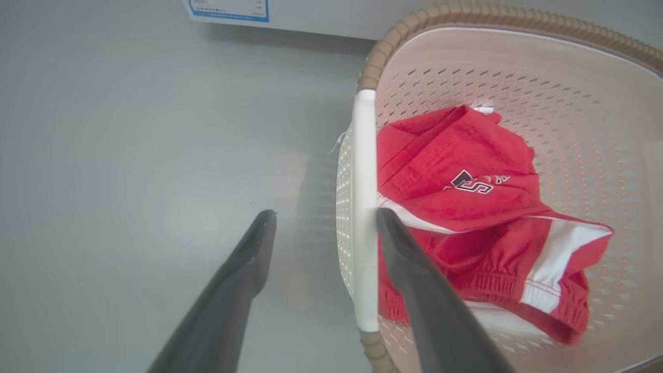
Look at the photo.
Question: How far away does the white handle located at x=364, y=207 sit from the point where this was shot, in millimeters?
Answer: 111 millimeters

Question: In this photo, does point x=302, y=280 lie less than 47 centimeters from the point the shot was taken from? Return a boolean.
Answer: true

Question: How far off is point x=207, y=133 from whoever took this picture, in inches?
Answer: 10.4 inches

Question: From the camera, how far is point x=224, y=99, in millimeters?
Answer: 270 millimeters

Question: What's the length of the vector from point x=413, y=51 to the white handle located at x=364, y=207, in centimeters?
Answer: 11.8 centimeters

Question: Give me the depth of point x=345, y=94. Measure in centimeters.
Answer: 29.2 centimeters

